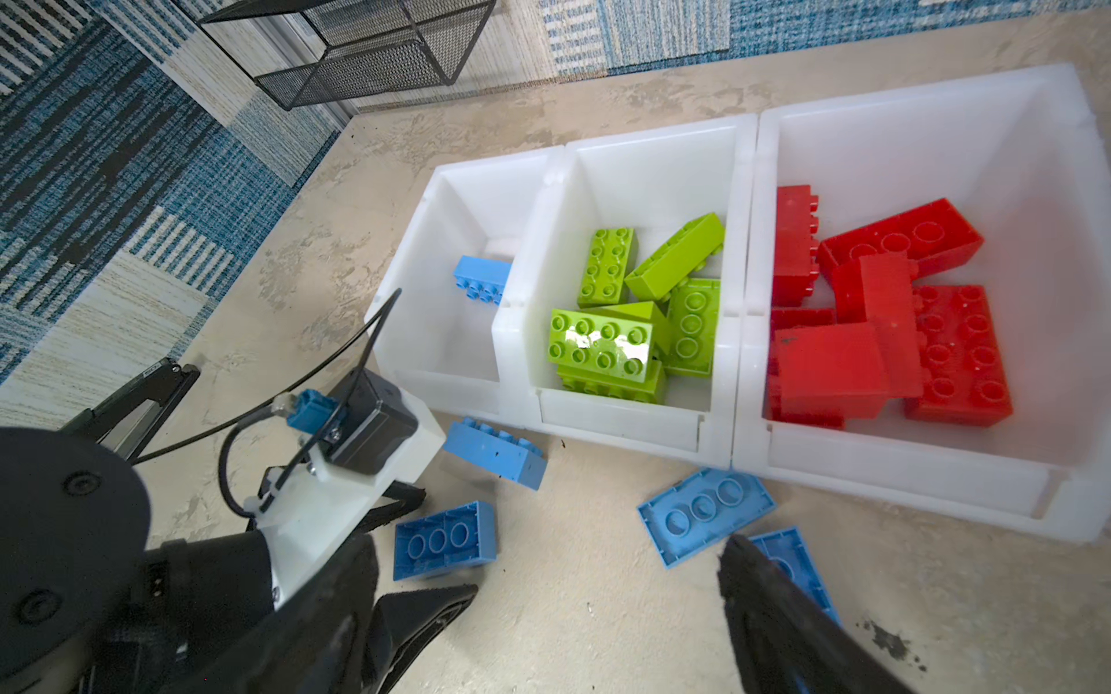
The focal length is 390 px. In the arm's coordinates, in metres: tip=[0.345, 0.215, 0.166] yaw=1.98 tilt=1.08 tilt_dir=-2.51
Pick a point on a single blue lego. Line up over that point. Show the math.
Single blue lego: pixel (481, 282)
Spot straight below the gripper: (649, 588)
Error right in the picture ≈ -0.099 m
Error up in the picture ≈ 0.201 m
Picture right, in the arm's axes = (cos(yaw), sin(yaw)) = (cos(1.98), sin(1.98)) = (-0.398, 0.917)
Picture up, in the arm's axes = (-sin(yaw), cos(yaw)) = (-0.917, -0.398)
Move = error right * picture right + error up * picture up = -0.099 * (-0.398, 0.917) + 0.201 * (-0.917, -0.398) = (-0.145, -0.171) m
Target = tip + move = (0.345, 0.215) + (-0.145, -0.171) = (0.200, 0.044) m
Distance to move = sqrt((-0.145)^2 + (-0.171)^2) = 0.224 m
Lined up before the move (within 0.02 m)? 0.224 >= 0.02, so no
